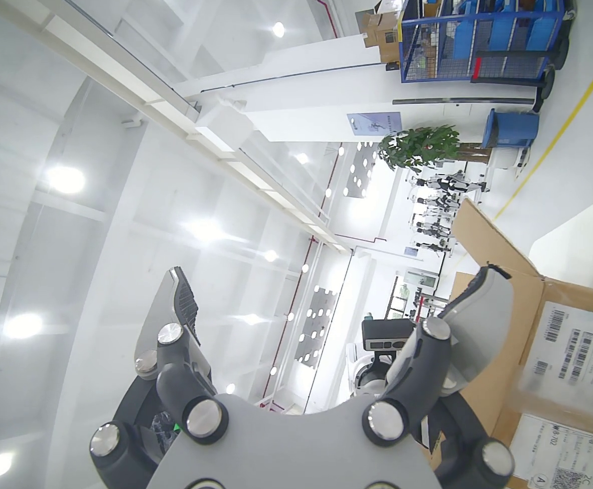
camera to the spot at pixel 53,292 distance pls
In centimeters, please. Depth: 280.8 cm.
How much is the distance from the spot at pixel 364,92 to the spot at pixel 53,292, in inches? About 168.2 in.
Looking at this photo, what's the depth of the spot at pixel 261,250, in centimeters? 513.8 cm from the camera.
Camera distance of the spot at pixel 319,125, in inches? Roughly 127.0 in.
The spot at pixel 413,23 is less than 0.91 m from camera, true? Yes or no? no
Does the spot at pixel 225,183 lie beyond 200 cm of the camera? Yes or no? yes
